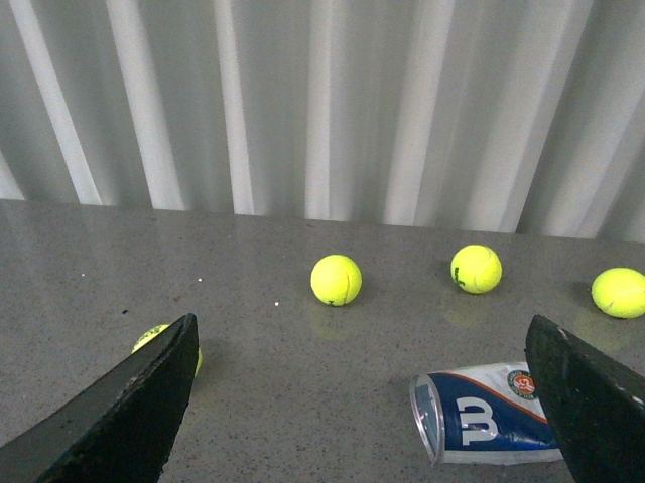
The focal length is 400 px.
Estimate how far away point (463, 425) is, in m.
0.332
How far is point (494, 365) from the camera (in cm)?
39.3
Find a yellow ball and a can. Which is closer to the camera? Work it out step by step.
Yellow ball: pixel (619, 287), depth: about 53.1 cm
Can: pixel (478, 413), depth: about 33.8 cm
Depths: 33.8 < 53.1
Closer: can
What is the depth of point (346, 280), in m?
0.517
